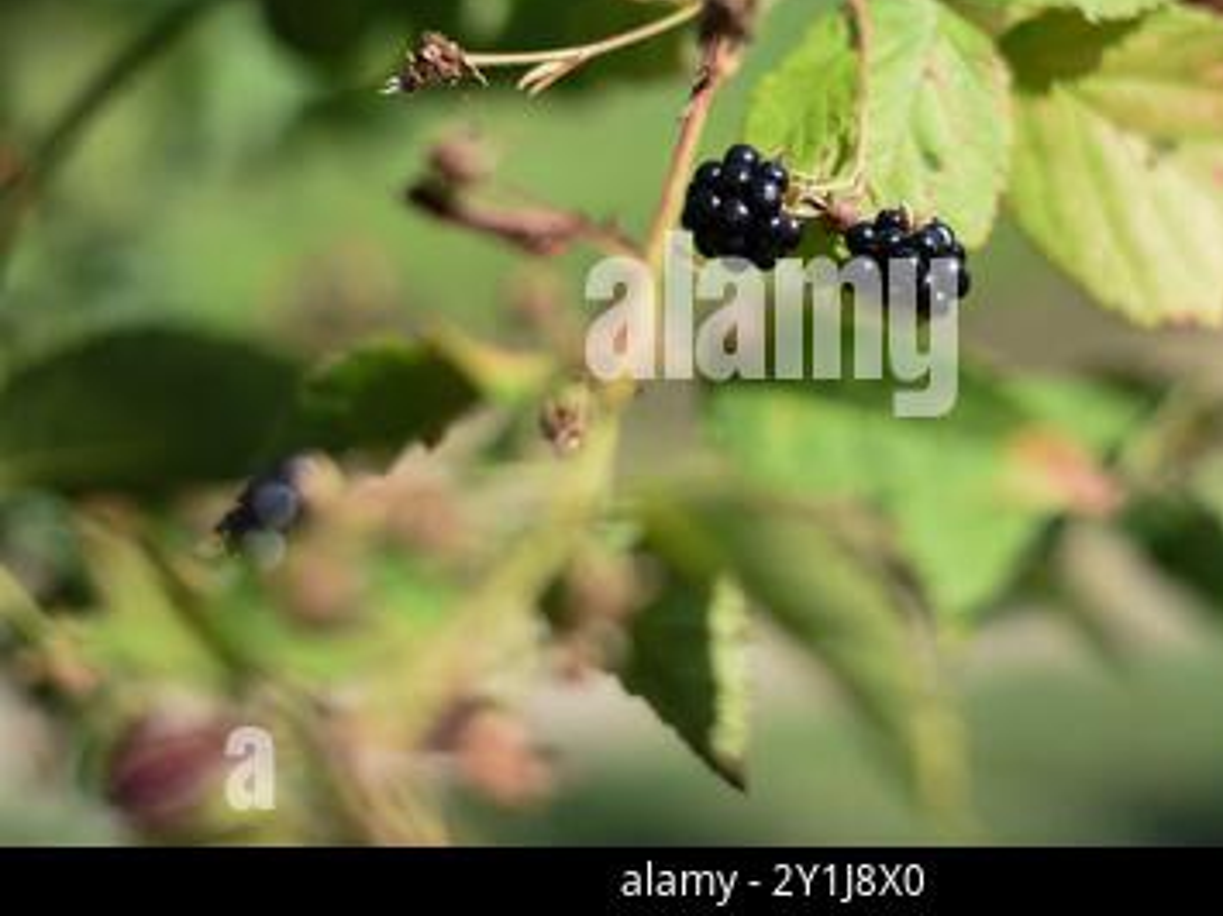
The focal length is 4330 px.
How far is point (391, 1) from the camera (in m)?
0.710
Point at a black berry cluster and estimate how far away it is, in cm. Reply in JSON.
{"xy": [911, 259], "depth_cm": 51.4}
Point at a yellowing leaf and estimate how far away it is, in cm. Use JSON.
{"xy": [1162, 163], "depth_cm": 60.4}
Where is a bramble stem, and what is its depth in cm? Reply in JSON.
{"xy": [594, 46], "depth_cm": 51.8}
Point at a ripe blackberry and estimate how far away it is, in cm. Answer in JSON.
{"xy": [742, 208], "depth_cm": 51.4}
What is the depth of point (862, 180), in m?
0.530
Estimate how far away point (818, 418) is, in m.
0.702
